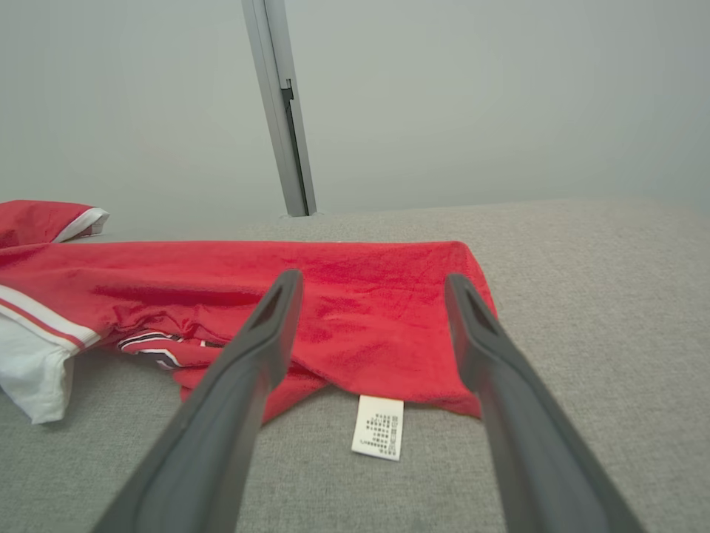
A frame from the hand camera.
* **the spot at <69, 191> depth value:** 31.1 in.
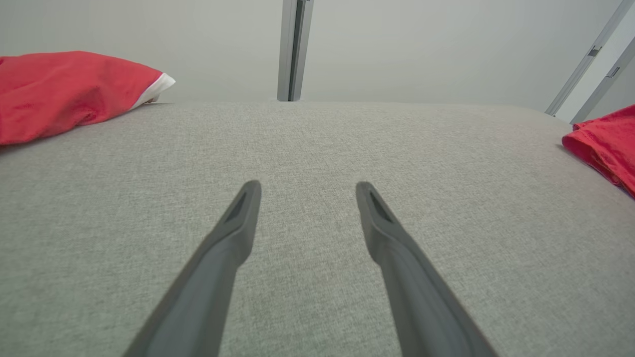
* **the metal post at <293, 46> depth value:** 23.3 in.
